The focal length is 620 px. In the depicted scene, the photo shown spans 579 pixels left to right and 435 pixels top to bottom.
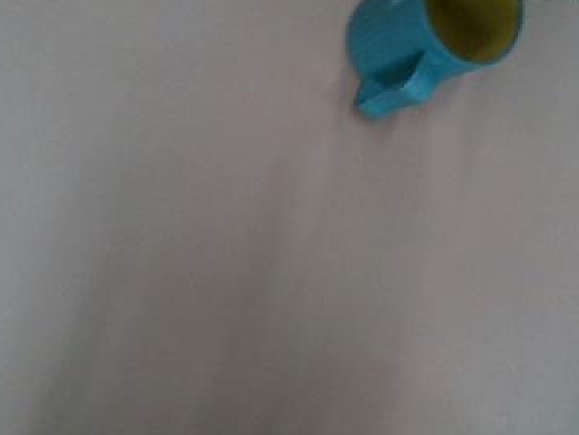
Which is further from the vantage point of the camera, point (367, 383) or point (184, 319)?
point (367, 383)

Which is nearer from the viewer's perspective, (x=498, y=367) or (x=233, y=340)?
(x=233, y=340)

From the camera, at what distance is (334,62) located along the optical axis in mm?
443

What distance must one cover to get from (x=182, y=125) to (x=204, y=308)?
0.384ft

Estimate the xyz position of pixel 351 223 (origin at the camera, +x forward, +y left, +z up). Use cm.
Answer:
(44.2, -4.5, -0.5)

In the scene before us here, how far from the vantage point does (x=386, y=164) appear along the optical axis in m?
0.46

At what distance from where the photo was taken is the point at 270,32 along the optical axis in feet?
1.39

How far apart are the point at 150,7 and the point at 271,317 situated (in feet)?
0.69

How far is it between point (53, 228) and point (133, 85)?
0.324ft

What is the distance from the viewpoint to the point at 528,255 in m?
0.51

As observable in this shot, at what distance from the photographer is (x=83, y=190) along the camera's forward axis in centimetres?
37.1

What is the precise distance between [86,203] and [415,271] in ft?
0.78

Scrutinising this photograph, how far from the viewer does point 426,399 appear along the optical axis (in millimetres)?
462

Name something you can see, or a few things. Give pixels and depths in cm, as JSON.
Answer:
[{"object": "cup", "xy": [418, 31], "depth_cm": 37.3}]

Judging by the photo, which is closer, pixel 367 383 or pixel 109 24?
pixel 109 24

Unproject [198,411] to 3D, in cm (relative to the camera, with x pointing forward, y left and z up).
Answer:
(39.2, 5.8, -12.5)

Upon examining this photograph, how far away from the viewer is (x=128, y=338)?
37.7 cm

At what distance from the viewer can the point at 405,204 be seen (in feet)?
1.51
